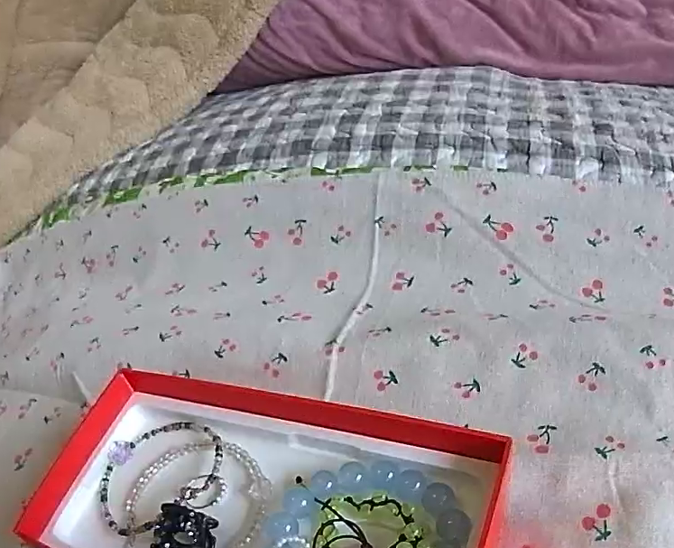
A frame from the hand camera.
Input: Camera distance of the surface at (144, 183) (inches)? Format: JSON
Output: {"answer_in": 18.1}
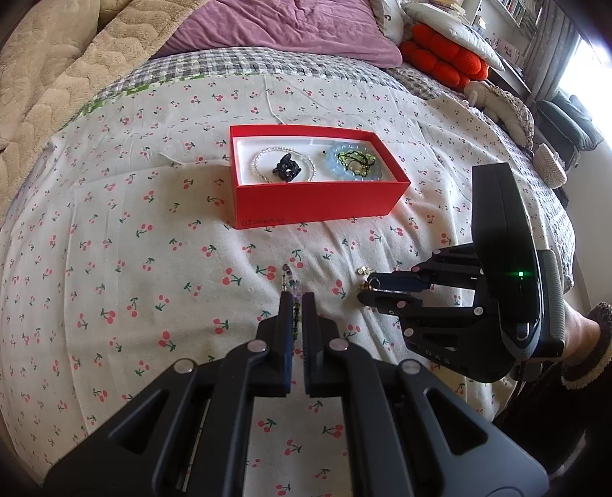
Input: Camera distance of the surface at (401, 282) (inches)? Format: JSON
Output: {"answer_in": 7.4}
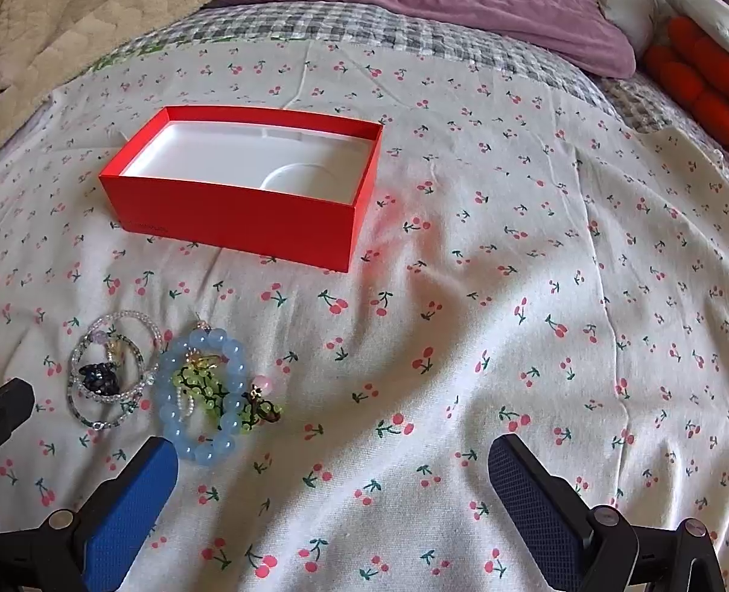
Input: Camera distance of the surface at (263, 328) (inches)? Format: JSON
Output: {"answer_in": 8.2}
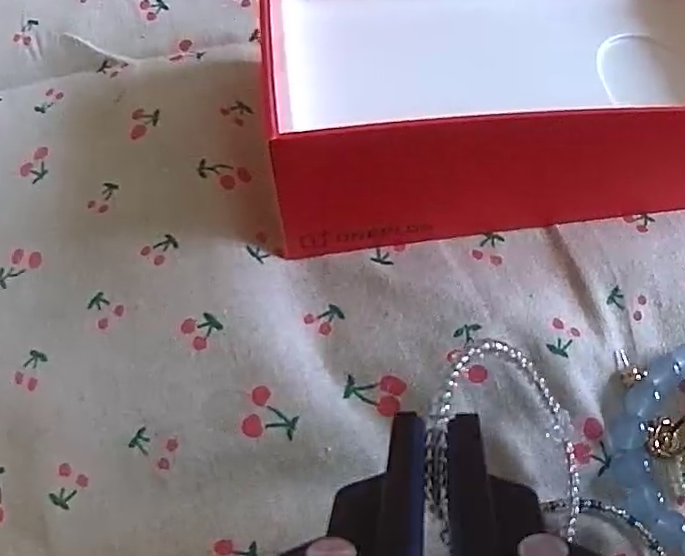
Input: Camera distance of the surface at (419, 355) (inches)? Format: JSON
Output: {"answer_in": 6.9}
